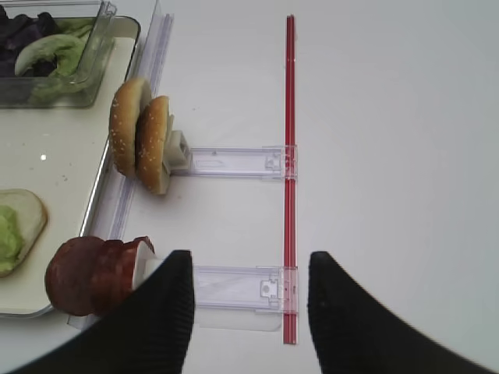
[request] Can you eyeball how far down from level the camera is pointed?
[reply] 61 deg
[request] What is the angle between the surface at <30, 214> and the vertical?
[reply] 71 deg
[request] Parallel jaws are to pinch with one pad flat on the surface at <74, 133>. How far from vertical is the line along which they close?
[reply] 1 deg
